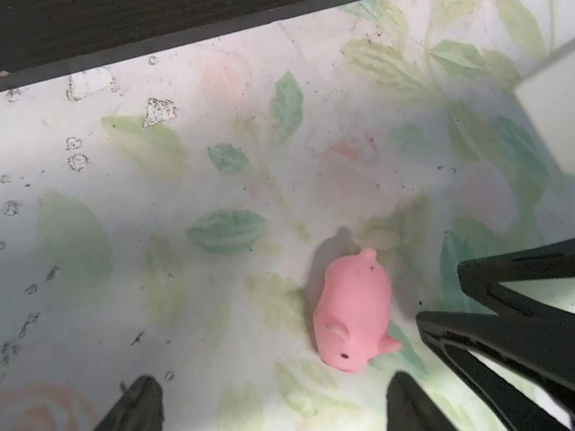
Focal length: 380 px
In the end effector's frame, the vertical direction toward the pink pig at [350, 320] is down.
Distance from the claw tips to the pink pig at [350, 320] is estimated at 73 millimeters.
